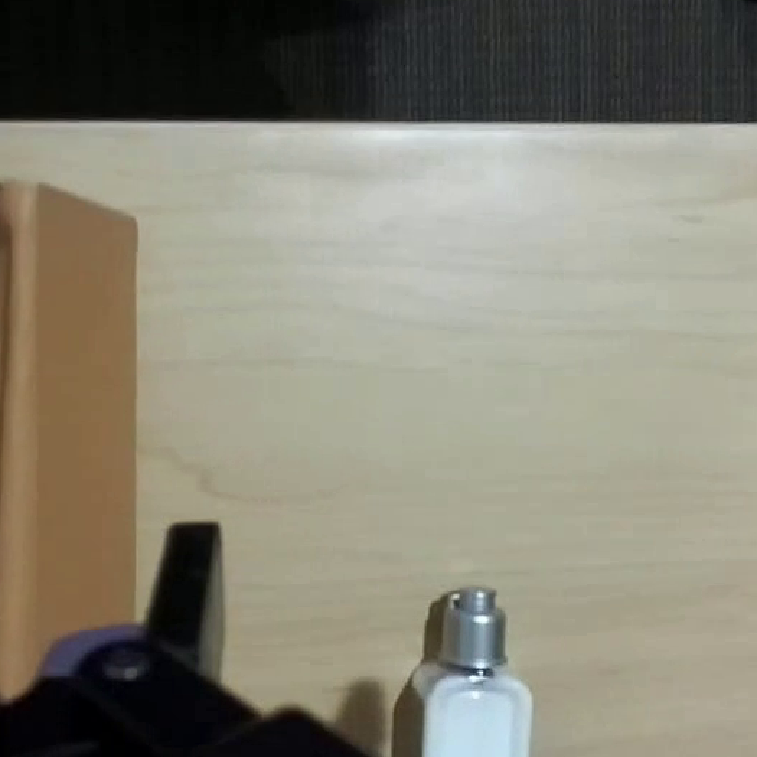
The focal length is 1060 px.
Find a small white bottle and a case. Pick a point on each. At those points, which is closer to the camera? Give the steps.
Small white bottle: pixel (475, 730), depth ≈ 28.7 cm
Case: pixel (68, 413), depth ≈ 25.4 cm
Compare the depths: 25.4 < 28.7
Closer: case
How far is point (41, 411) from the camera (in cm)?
23.8
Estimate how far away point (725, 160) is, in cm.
31.5
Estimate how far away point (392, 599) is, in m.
0.314
